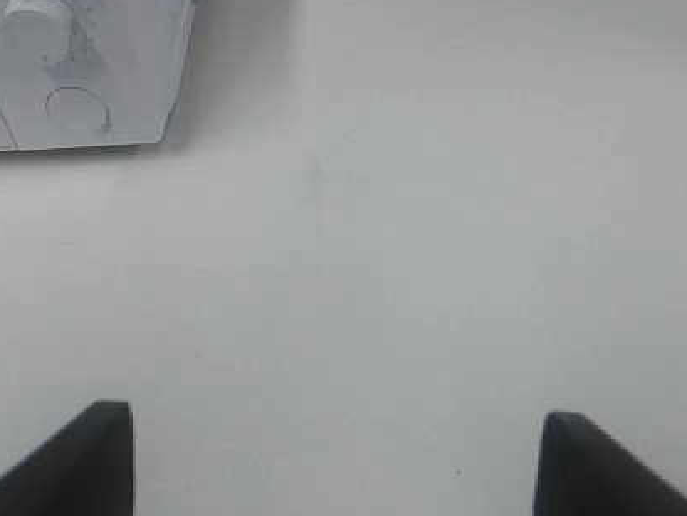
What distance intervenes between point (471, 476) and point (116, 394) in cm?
18.1

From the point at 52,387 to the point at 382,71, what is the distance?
307 millimetres

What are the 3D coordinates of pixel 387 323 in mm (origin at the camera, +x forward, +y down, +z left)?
(444, 35, -23)

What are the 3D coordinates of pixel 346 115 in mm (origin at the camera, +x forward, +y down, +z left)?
(560, -96, -2)

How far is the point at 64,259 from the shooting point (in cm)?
49.3

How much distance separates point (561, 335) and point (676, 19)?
0.982ft

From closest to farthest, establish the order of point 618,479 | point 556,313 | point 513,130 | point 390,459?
point 618,479 < point 390,459 < point 556,313 < point 513,130

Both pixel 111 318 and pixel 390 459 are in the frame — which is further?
pixel 111 318

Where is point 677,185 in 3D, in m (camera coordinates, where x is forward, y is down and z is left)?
(0.495, -0.042, -0.196)

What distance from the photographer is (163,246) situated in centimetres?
49.4

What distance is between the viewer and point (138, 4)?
1.585 feet

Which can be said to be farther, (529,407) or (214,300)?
(214,300)

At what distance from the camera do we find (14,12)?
1.449 feet

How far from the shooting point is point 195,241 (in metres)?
0.49

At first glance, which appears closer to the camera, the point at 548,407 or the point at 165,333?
the point at 548,407

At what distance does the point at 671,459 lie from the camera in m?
0.38

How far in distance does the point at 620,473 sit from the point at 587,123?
1.531 ft

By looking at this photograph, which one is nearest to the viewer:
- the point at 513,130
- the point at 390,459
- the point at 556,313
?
the point at 390,459

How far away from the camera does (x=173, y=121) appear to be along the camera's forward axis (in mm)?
569

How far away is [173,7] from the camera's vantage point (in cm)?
56.8

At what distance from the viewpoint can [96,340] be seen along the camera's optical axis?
0.45 meters

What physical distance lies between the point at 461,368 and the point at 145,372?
162mm

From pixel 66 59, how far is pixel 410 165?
21.3 cm
